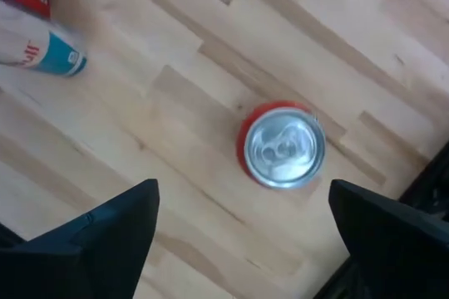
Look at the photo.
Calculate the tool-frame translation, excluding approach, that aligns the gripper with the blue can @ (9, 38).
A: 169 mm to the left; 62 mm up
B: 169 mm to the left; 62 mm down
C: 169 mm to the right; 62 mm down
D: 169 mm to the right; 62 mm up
A
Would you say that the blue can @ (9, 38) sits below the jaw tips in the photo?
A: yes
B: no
B
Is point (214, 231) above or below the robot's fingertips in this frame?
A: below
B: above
A
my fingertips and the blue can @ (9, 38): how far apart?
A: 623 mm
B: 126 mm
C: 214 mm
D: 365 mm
C
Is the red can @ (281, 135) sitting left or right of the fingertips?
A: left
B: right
B
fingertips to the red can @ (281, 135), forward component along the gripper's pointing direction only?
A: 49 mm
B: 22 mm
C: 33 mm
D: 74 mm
D
